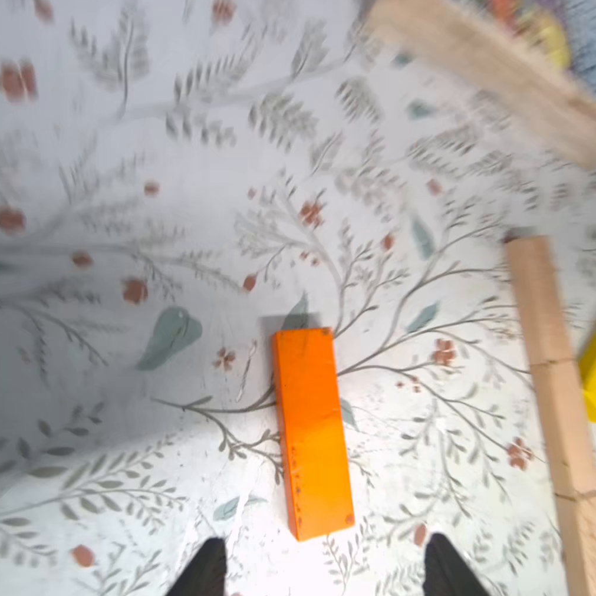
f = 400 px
Which way, left or right, is the wrong direction to pan the camera to centre the tan block @ (584,527)? Return JSON.
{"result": "left"}
Counting everything to the gripper's right as seen by the camera, is the tan block @ (584,527) one of the things counted? Return JSON.
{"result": "yes"}
